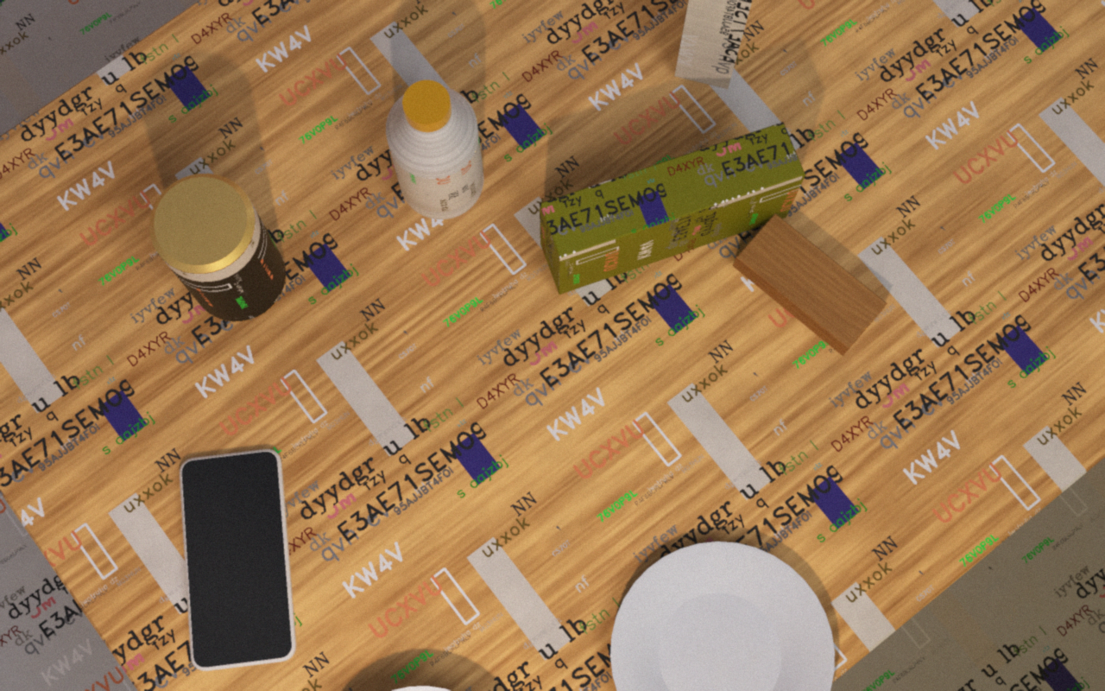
lens-to-box at 669,207 distance (inches):
38.6
point 186,128 camera range (inches):
42.7
depth of the phone at 236,560 (inches):
39.4
estimated depth of the bottle at 435,150 (inches):
38.0
viewer distance to the block at 809,284 (inches):
40.7
point 98,518 z distance from camera (inches):
40.0
straight-line distance the block at 809,284 to the bottle at 435,150 (inches):
10.7
